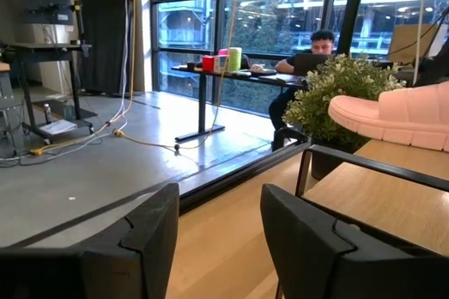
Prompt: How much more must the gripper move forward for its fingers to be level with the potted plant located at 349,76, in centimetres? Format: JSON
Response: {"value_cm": 35.0}

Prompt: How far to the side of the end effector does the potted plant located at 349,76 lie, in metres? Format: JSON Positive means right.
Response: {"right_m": 0.229}

